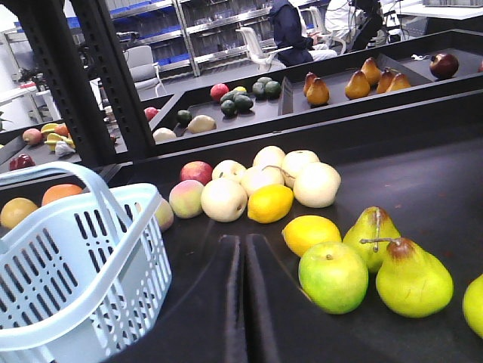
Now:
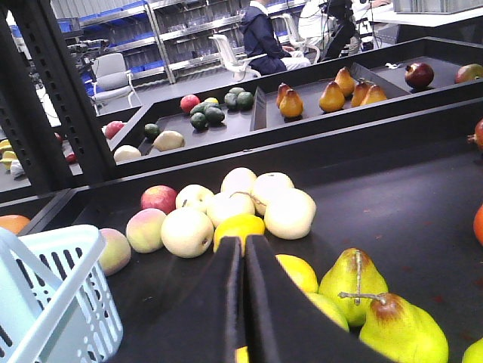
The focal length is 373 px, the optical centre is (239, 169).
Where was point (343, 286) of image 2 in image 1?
[364, 237]
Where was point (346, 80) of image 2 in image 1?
[371, 70]
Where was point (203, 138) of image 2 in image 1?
[233, 123]
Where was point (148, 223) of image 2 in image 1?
[188, 192]
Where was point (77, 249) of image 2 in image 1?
[136, 203]
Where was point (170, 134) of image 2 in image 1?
[203, 118]
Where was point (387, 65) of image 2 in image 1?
[413, 56]
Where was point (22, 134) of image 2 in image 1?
[75, 114]
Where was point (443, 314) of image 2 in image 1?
[452, 266]
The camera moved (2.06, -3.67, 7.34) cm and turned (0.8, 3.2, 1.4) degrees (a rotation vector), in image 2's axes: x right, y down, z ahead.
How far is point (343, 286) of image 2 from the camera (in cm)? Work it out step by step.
Same point in image 1: (364, 237)
Lens distortion: small
Corrected for the turn = (364, 237) rotated by (-0.8, -3.2, -1.4) degrees = (343, 238)
Parallax in y = 238 − 286 = -48 px
Pixels from centre = 238 − 169 = 69 px
Depth = (focal length × move down − pixels from centre × move ahead) ÷ parallax = (373 × (-3.67) − 69 × 7.34) ÷ (-48) = (-1368.91 − 506.46) ÷ (-48) = -1875.37 ÷ (-48) = 39.1 cm
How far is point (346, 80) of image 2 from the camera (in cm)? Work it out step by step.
Same point in image 1: (371, 70)
Lens distortion: small
Corrected for the turn = (371, 70) rotated by (-0.8, -3.2, -1.4) degrees = (345, 74)
Parallax in y = 74 − 80 = -6 px, too small to triangulate
Depth by eye ≈ 121.2 cm
